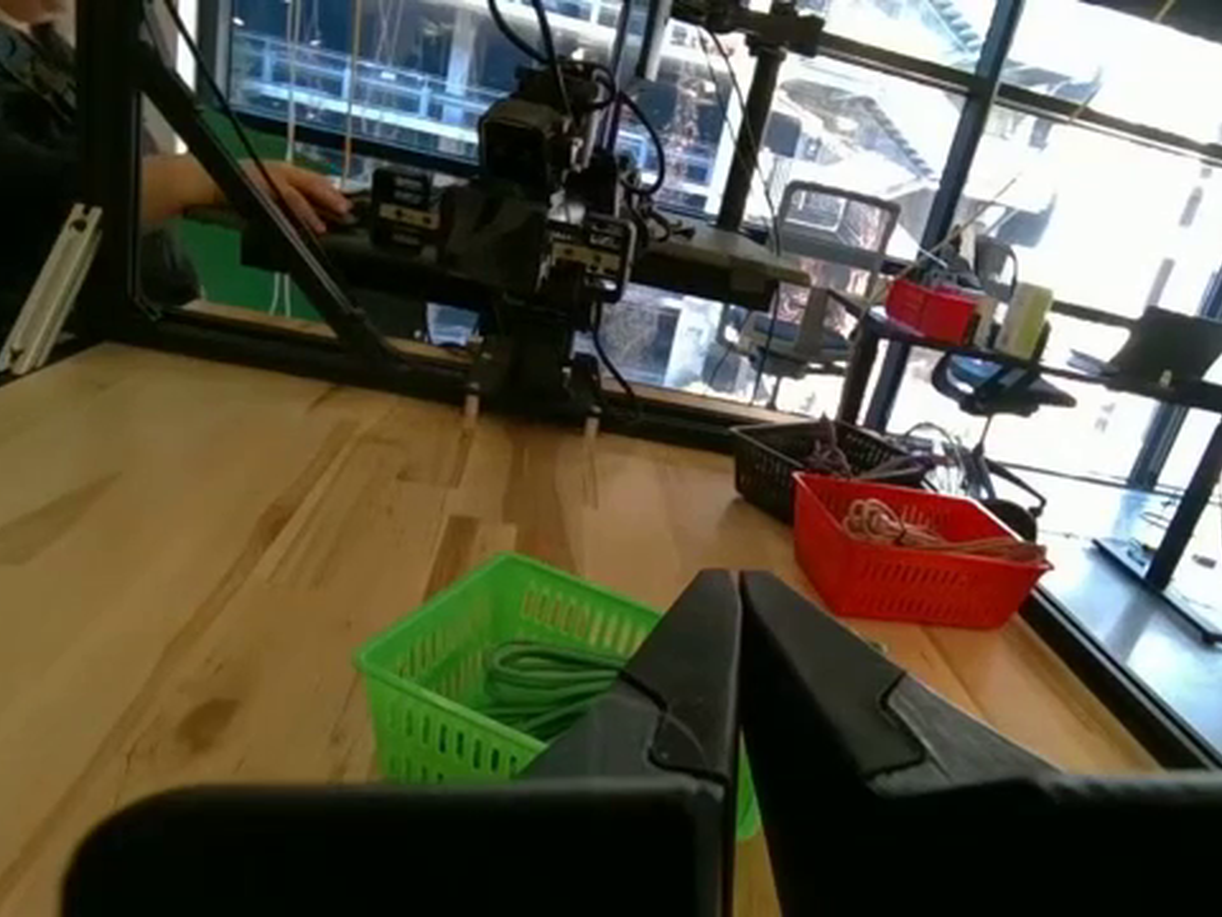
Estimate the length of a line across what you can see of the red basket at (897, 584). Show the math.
Actual span: about 15.8 cm
Edge pixels: (796, 540), (1040, 575)
Span in the image = sqrt((1040 - 796)^2 + (575 - 540)^2) = 246 px
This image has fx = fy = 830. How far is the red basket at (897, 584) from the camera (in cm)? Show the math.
Depth = focal length * actual span / span in the image = 830 * 15.8 / 246 = 53.3 cm
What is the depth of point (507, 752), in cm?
27.1
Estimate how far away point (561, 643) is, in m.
0.376
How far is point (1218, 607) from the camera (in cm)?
317.3
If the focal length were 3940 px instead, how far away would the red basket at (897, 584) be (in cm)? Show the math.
Depth = focal length * actual span / span in the image = 3940 * 15.8 / 246 = 253.1 cm
